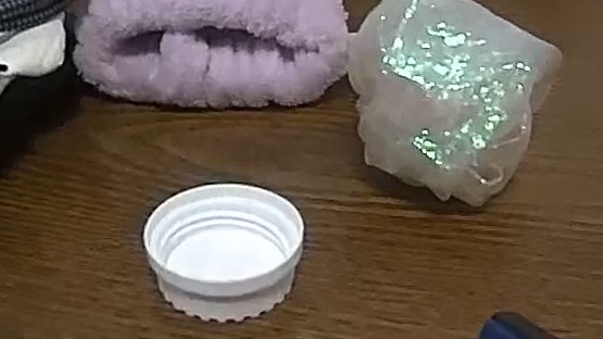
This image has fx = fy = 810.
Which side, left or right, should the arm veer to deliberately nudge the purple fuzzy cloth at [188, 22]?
left
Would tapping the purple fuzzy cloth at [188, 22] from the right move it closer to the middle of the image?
no
